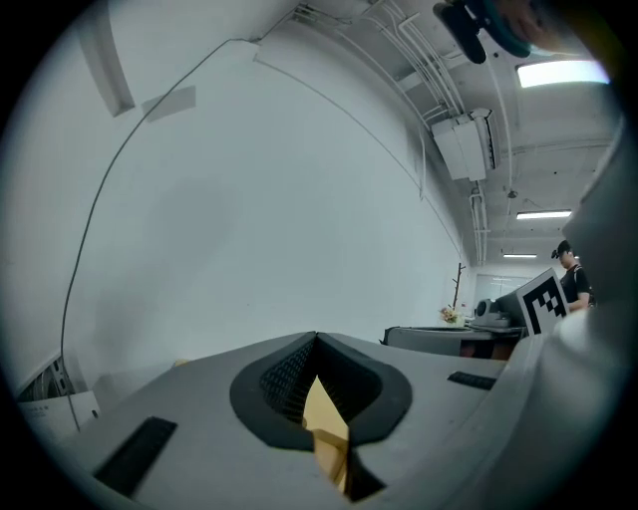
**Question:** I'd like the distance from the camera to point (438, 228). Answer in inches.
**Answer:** 58.7 inches

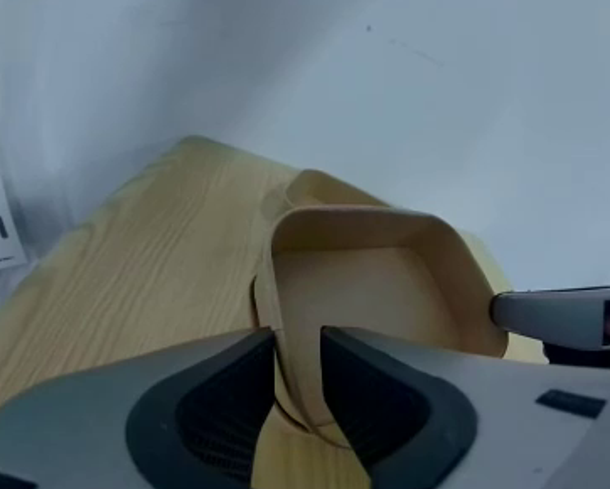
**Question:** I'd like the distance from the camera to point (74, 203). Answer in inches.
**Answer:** 18.3 inches

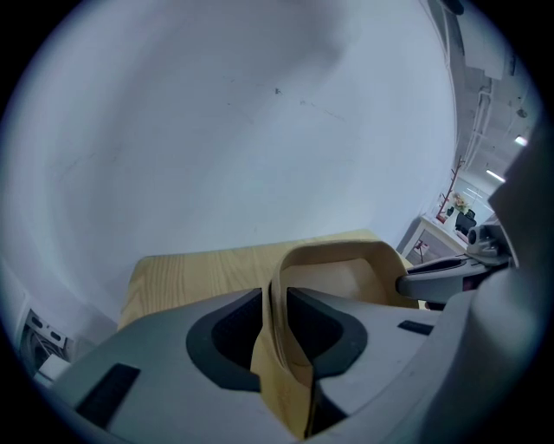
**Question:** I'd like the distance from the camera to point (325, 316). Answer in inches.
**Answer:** 2.4 inches

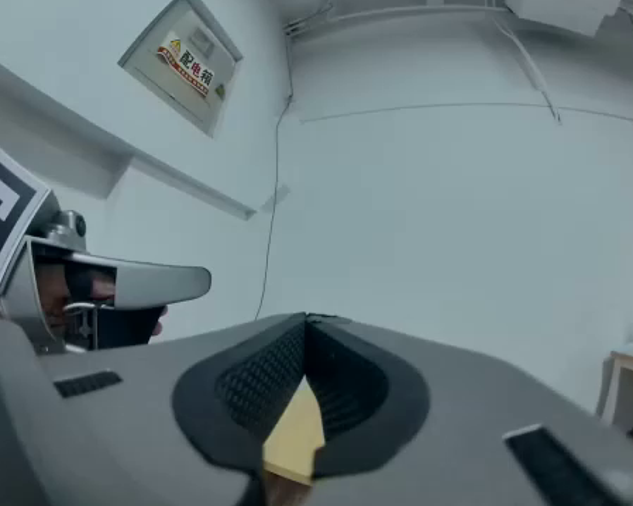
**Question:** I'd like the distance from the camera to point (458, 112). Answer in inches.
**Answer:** 34.7 inches

